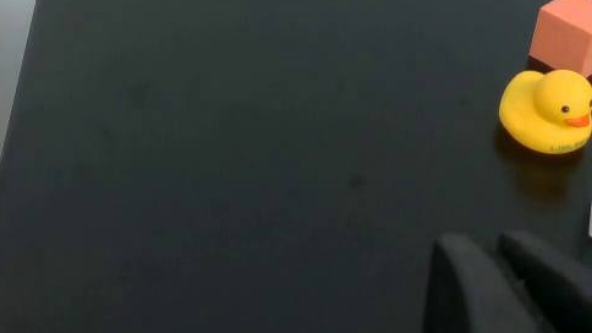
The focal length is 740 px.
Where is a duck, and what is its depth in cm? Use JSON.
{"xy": [544, 108], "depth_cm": 42.7}
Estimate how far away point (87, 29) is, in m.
0.580
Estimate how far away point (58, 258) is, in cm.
40.5
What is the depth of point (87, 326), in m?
0.370
